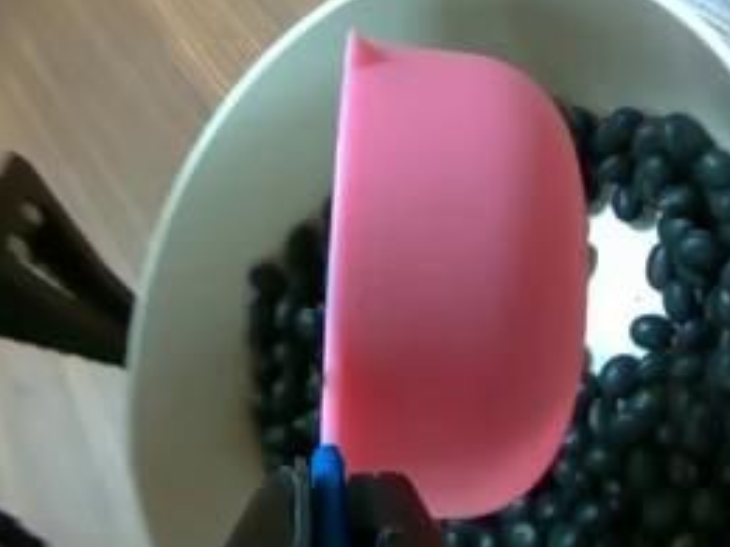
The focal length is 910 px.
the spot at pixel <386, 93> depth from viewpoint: 12.7 centimeters
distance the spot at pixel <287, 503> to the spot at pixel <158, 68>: 39.8 centimeters
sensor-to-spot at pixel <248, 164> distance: 23.4 centimeters
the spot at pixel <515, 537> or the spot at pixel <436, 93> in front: the spot at pixel <436, 93>
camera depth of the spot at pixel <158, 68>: 45.1 centimeters
